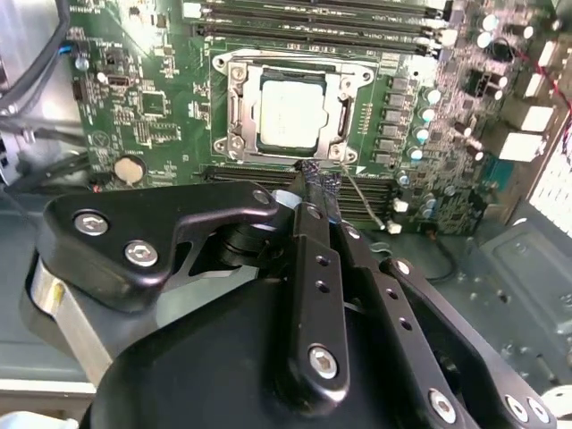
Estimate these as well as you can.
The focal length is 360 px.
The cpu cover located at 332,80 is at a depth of 22.3 centimetres.
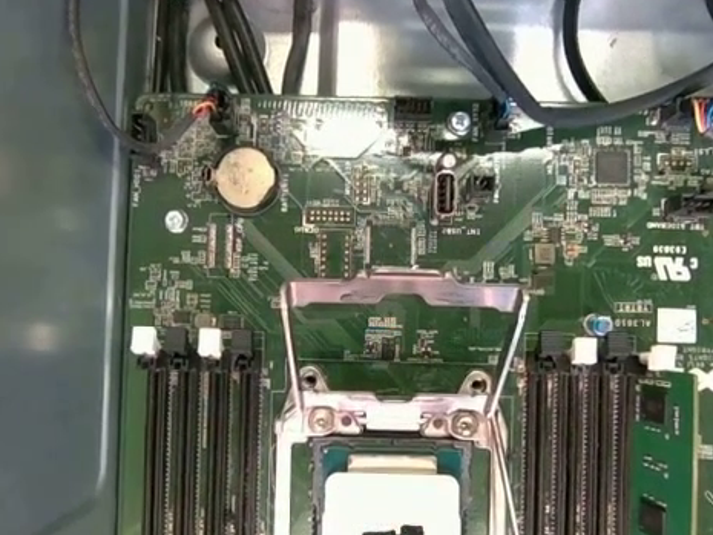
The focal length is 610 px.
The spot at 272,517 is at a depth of 19.5 centimetres.
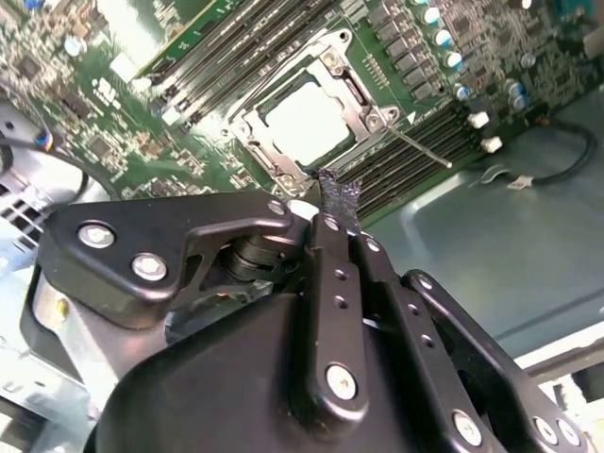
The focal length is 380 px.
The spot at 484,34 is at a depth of 21.5 centimetres.
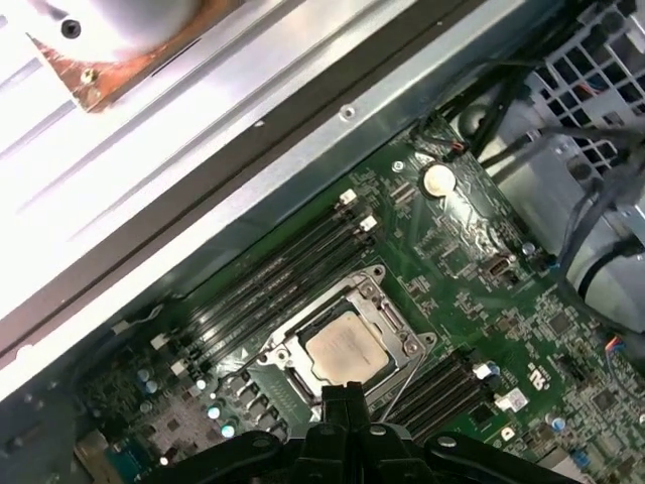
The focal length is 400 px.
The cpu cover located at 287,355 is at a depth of 25.5 centimetres.
